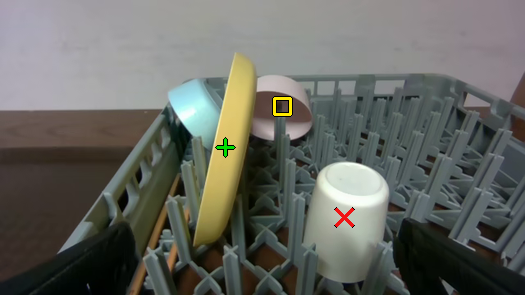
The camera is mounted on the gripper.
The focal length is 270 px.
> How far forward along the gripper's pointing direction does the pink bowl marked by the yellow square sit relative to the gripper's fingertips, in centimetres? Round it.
31cm
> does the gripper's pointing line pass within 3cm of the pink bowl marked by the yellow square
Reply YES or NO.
NO
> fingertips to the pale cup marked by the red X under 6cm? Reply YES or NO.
NO
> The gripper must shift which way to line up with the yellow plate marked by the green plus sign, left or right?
left
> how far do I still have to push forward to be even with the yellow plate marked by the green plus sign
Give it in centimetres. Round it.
9cm
